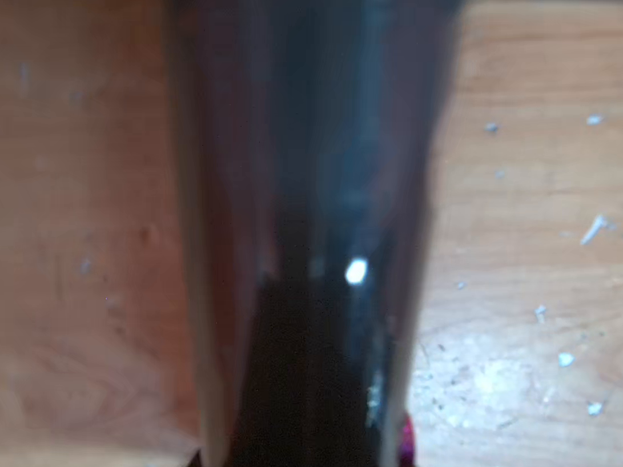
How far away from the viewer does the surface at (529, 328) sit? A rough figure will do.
about 0.12 metres
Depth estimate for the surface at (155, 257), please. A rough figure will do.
about 0.10 metres
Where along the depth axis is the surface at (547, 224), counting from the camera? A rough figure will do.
about 0.11 metres
